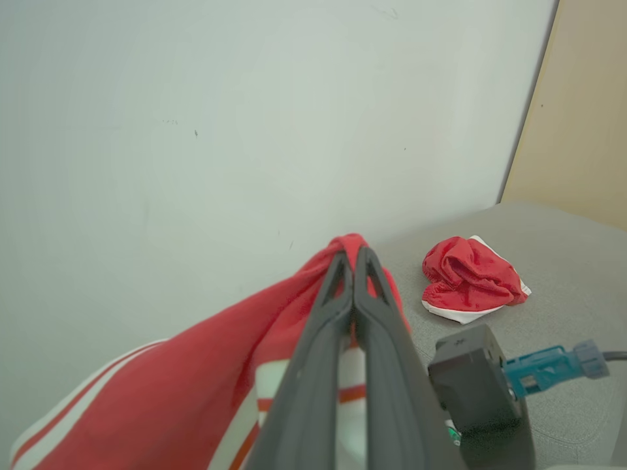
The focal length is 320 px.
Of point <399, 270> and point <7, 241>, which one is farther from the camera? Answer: point <399, 270>
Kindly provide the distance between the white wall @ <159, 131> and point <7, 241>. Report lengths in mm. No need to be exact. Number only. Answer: 241
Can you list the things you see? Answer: Gripper, red and white cloths, grey surface, pale wall, tan panel, blue connector, cable
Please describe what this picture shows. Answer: Your gripper is pinching a red cloth with white stripes in front of a pale wall, while another red and white cloth lies crumpled on a grey surface.
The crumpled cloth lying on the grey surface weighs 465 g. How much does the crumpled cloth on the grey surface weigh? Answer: 465 g
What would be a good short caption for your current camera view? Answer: Gripper holding up red cloth
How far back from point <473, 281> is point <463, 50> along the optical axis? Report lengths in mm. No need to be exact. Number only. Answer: 381
